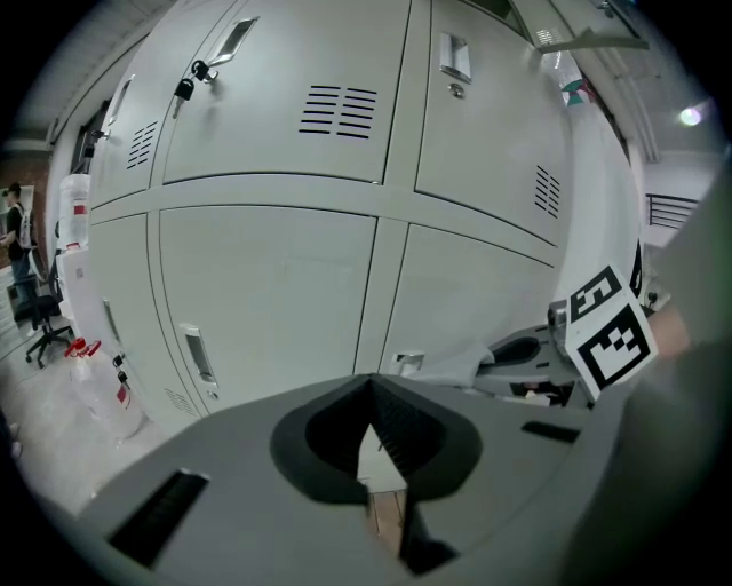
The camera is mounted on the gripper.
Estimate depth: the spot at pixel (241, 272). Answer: 15.3 cm
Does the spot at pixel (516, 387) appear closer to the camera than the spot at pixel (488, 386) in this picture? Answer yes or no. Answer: yes
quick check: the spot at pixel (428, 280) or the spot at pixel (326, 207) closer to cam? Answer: the spot at pixel (326, 207)
